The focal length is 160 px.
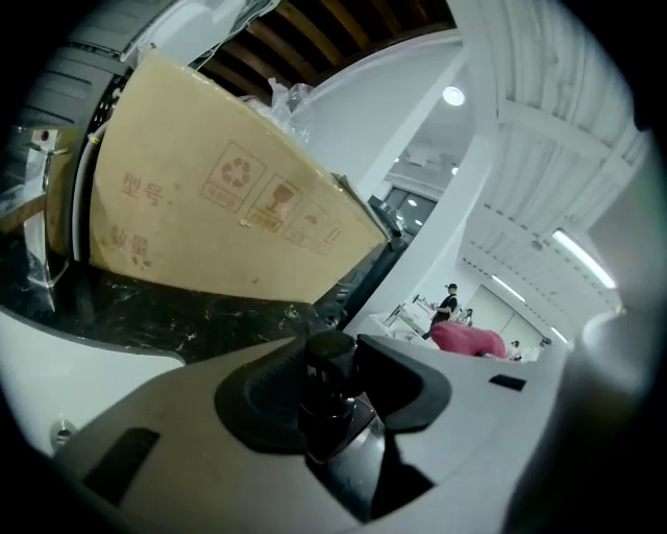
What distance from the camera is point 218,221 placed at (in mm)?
168

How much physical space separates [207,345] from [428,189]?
17.345 ft

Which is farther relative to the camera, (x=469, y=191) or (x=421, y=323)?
(x=421, y=323)

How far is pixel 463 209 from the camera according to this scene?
0.966 metres

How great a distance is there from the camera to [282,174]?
0.171 m

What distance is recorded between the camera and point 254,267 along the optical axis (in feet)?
0.801

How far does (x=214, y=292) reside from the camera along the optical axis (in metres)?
0.233

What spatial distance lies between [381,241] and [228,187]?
0.347 metres

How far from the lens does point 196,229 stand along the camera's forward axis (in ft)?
0.524

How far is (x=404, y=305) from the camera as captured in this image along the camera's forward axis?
827 mm

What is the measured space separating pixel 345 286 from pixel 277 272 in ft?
2.631

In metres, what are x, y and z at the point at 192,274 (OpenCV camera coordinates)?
(-0.207, 0.019, 0.191)

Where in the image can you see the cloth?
[470,339]

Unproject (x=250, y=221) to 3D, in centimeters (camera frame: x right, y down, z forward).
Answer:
(-10.5, -5.3, 19.1)

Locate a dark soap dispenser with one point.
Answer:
[339,428]

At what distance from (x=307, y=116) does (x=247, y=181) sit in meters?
0.257

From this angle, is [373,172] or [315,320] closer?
[315,320]

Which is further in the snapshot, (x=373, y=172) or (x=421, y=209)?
(x=421, y=209)

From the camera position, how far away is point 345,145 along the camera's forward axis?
64.8 centimetres
